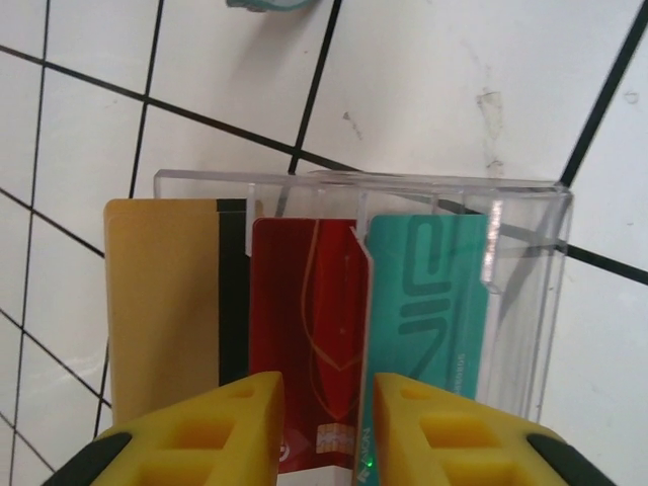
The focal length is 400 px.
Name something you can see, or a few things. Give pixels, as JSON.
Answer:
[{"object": "clear tray", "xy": [354, 180]}]

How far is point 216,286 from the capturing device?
132 millimetres

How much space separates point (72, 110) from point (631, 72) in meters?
0.278

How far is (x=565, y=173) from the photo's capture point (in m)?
0.127

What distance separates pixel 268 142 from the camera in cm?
17.9

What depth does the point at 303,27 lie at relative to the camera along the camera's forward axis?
16.3 centimetres

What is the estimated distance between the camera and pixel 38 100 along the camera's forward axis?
260 mm

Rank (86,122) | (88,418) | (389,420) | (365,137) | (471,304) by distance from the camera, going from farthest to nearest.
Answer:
(88,418), (86,122), (365,137), (471,304), (389,420)

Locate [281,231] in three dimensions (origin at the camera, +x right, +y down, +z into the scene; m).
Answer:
(-0.011, -0.004, 0.114)

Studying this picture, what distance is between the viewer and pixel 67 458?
30.2 cm

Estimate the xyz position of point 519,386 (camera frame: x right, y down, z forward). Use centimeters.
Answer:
(6.8, 4.9, 13.8)

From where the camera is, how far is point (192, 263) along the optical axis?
12.7cm

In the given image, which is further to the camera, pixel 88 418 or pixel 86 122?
pixel 88 418

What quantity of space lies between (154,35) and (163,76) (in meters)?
0.021

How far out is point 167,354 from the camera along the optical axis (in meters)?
0.128

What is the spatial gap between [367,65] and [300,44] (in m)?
0.032

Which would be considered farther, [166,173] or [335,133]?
[166,173]

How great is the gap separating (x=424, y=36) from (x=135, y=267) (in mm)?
125
